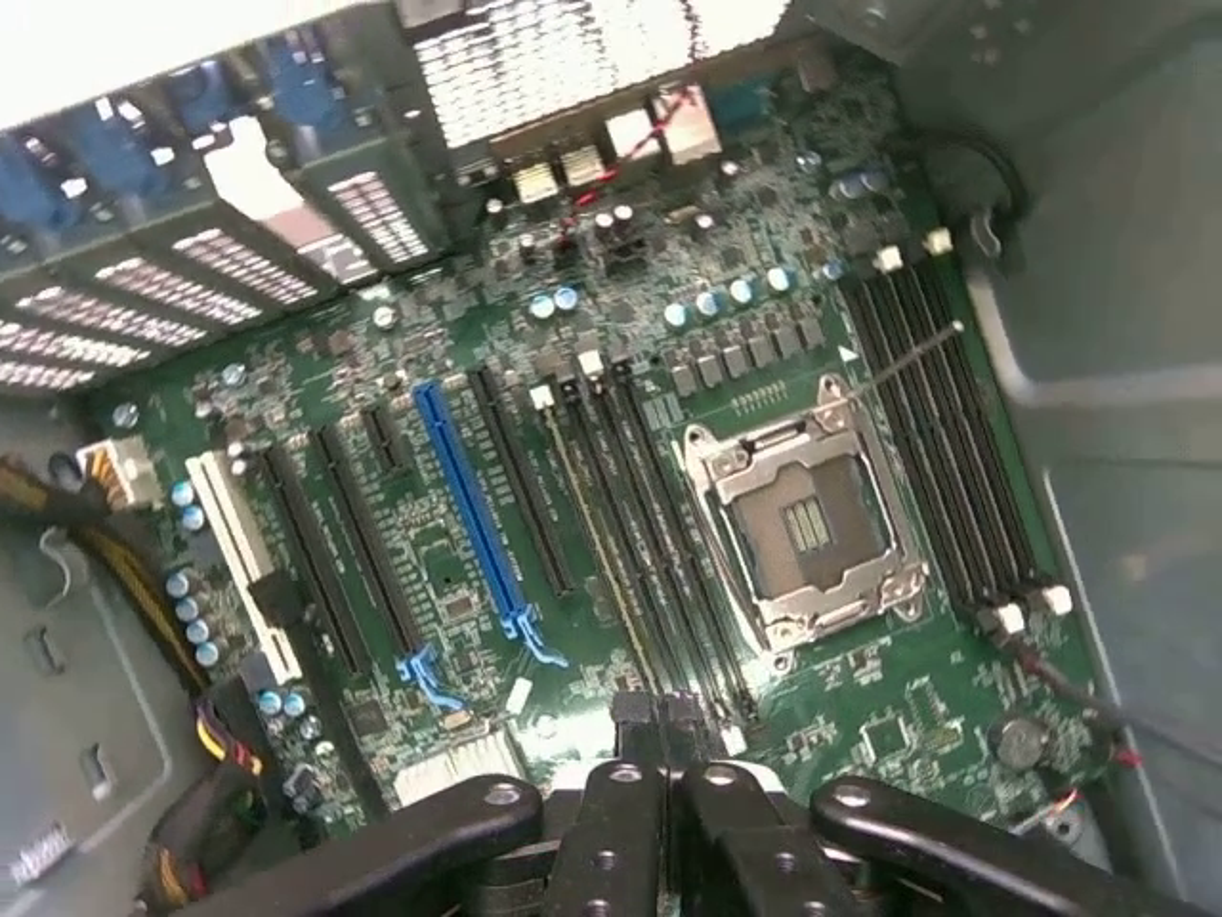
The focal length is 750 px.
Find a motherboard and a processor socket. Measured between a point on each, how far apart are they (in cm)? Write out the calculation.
Motherboard: pixel (673, 440), depth: about 28.7 cm
Processor socket: pixel (808, 526), depth: about 29.1 cm
Offset in the image plane: about 6.2 cm
Depth offset = 29.1 - 28.7 = 0.4 cm
Total distance = sqrt(offset in the image plane^2 + depth offset^2) = sqrt(6.2^2 + 0.4^2) = 6.2 cm
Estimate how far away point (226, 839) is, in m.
0.241
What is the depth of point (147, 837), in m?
0.227
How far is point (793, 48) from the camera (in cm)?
25.7
